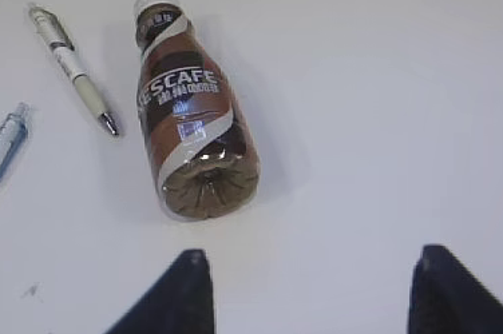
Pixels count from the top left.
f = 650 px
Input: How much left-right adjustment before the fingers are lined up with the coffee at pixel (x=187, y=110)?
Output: Around 6.1 centimetres left.
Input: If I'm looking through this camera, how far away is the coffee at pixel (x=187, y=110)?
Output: The camera is 35.7 centimetres from the coffee at pixel (x=187, y=110).
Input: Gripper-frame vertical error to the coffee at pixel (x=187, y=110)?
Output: For the arm to point straight at the coffee at pixel (x=187, y=110), its up/down shift in the tool frame is 6.5 centimetres down.
